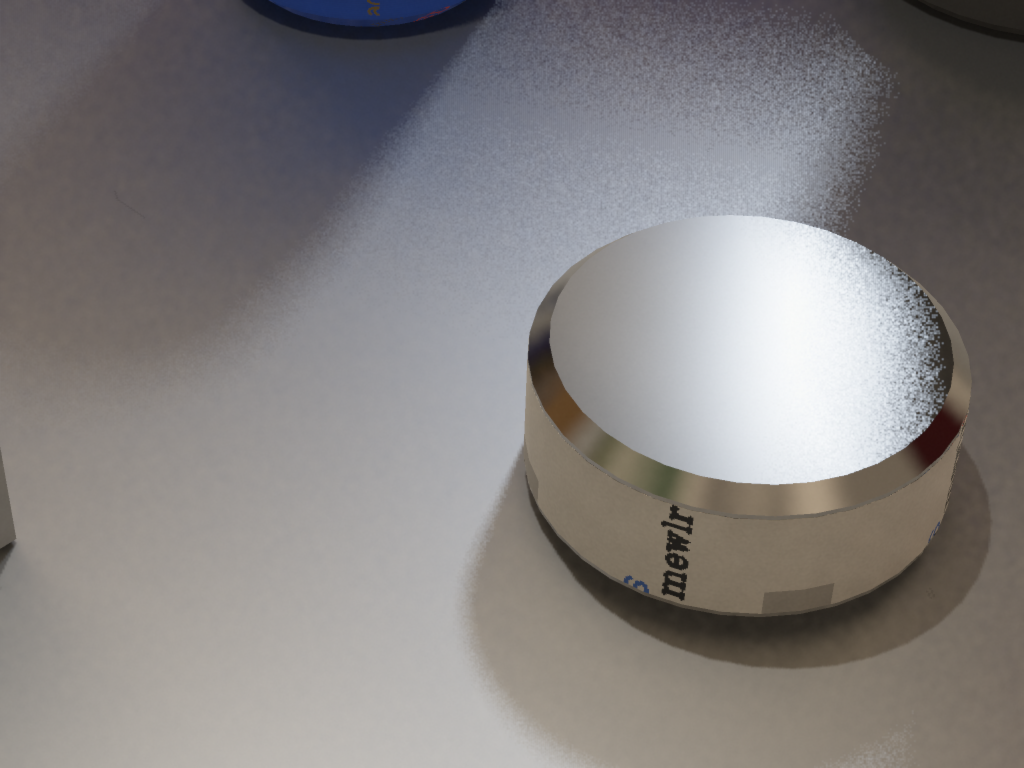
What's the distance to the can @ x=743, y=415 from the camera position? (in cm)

The camera depth at the can @ x=743, y=415 is 42.4 cm.

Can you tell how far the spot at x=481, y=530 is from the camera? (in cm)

From where the picture was taken, the spot at x=481, y=530 is about 44.9 cm away.

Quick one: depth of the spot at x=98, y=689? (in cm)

From the viewpoint of this photo, the spot at x=98, y=689 is 41.8 cm away.

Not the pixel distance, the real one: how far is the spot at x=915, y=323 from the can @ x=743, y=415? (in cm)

As the crow flies, the spot at x=915, y=323 to the can @ x=743, y=415 is 4.4 cm.

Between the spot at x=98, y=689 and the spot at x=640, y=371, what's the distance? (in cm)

Taking depth into account, the spot at x=98, y=689 and the spot at x=640, y=371 are 11.6 cm apart.

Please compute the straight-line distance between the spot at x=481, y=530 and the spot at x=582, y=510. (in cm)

The vector from the spot at x=481, y=530 to the spot at x=582, y=510 has a length of 2.7 cm.

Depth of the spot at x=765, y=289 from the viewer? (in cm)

Seen from the camera, the spot at x=765, y=289 lies at a depth of 45.1 cm.

